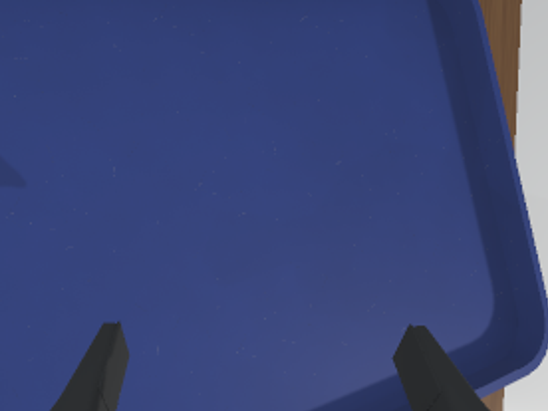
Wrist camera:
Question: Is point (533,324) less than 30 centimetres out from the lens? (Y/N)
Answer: Y

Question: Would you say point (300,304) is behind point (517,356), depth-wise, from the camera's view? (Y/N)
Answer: N

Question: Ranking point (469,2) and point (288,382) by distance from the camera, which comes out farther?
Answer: point (469,2)

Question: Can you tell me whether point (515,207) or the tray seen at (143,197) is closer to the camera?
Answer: the tray seen at (143,197)

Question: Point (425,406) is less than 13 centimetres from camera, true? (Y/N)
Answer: Y

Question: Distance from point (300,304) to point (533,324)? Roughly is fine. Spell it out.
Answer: fifteen centimetres

